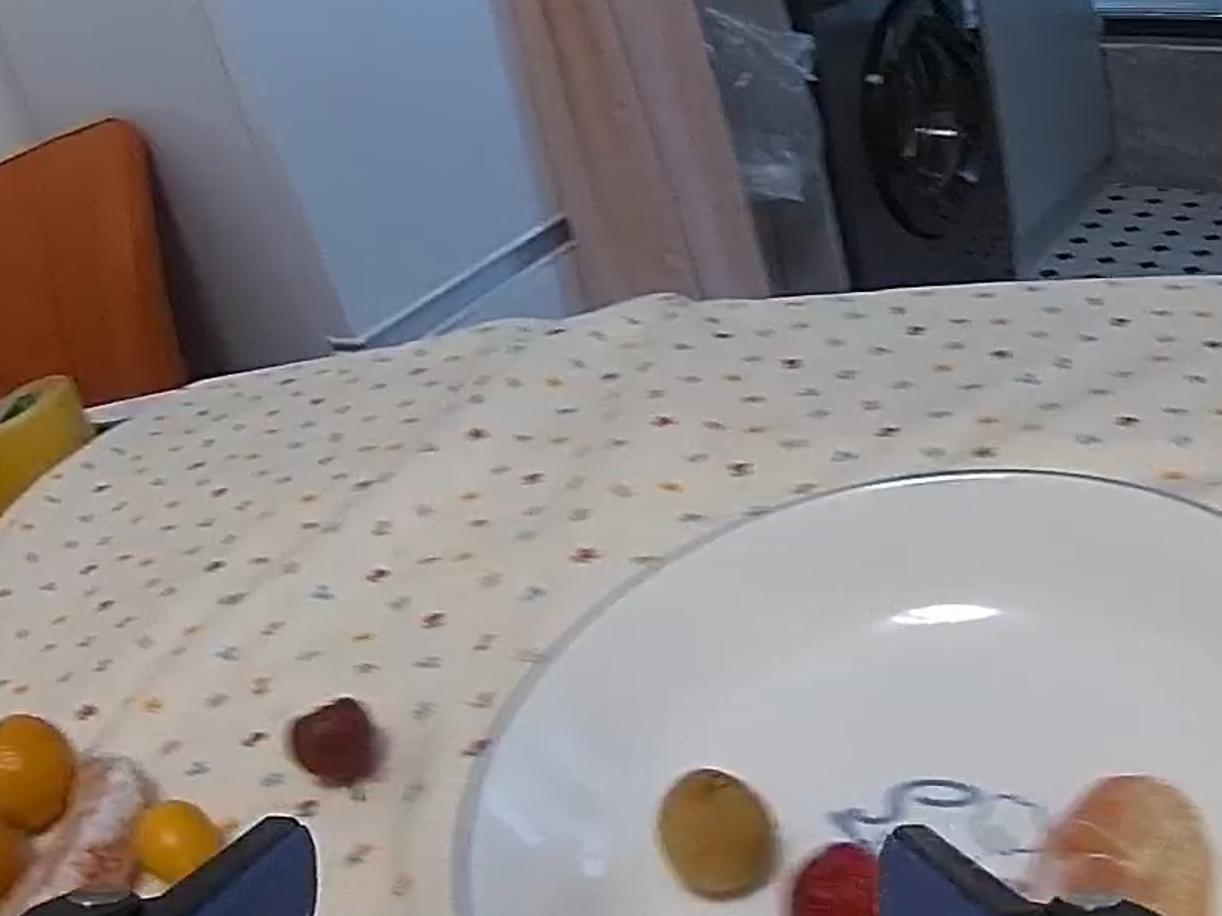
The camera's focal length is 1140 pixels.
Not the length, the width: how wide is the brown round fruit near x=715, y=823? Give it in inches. 1.0
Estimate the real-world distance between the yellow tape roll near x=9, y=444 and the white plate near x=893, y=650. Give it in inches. 20.0
